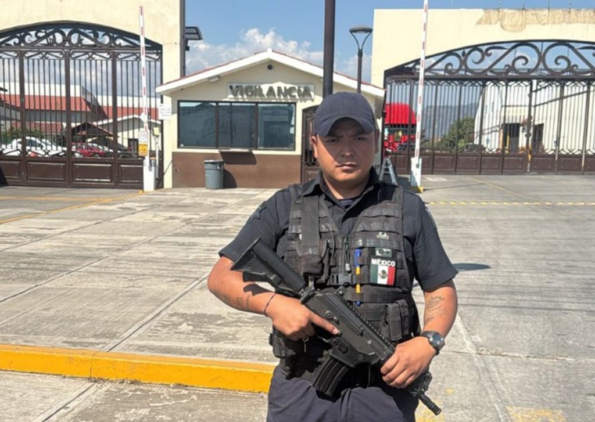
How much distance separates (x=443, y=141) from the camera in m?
21.9

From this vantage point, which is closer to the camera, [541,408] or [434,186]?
[541,408]

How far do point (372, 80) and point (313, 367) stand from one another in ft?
60.4

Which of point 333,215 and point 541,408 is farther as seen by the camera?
point 541,408

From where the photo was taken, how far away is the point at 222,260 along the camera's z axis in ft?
6.09

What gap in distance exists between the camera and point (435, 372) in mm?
3504

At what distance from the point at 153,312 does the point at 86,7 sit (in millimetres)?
14605

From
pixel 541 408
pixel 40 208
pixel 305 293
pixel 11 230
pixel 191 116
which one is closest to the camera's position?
pixel 305 293

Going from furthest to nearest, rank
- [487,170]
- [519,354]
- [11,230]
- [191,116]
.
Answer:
[487,170] → [191,116] → [11,230] → [519,354]

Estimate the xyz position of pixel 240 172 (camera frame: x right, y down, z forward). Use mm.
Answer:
(-1784, -1226, 16328)

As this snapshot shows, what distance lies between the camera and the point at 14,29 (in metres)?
16.5

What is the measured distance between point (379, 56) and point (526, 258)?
1383cm

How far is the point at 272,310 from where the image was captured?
1648 millimetres

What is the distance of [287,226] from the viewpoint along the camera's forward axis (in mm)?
1819

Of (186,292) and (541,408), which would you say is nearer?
(541,408)

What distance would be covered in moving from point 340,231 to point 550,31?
66.6ft

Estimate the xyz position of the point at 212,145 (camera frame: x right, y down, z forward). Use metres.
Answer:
(-2.69, -2.06, 16.38)

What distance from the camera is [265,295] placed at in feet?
5.55

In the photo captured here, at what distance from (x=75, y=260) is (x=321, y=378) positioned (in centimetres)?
548

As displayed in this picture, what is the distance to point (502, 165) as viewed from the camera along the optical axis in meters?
21.3

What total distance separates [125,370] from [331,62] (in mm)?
3666

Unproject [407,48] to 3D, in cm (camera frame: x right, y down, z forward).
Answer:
(402, -597, 1902)

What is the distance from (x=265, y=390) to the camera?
11.1 ft
